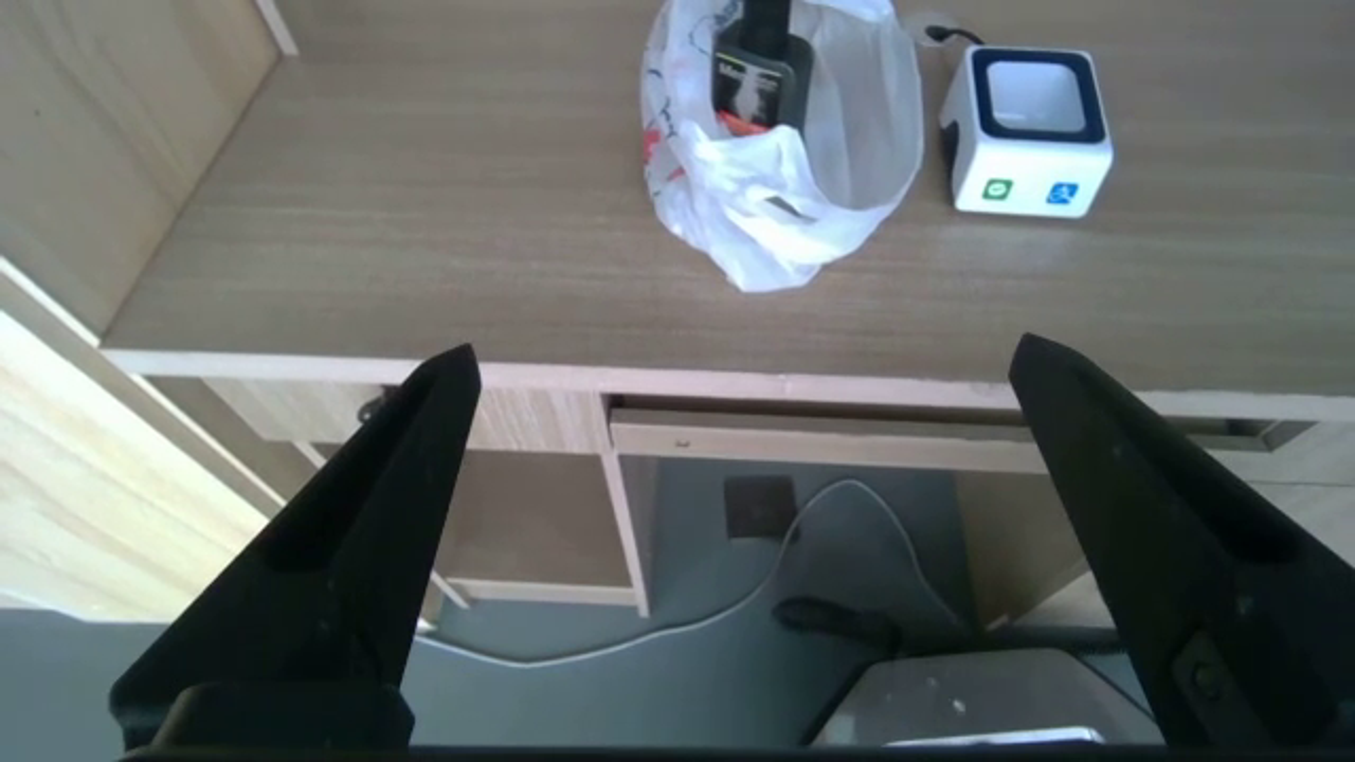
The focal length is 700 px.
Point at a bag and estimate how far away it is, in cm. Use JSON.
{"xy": [773, 200], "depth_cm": 38.1}
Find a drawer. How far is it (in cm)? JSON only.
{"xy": [299, 411], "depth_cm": 52.4}
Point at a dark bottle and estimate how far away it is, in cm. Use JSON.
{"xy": [765, 56], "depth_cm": 45.0}
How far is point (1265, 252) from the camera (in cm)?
49.9
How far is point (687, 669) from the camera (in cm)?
101.4
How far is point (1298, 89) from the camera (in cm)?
60.5
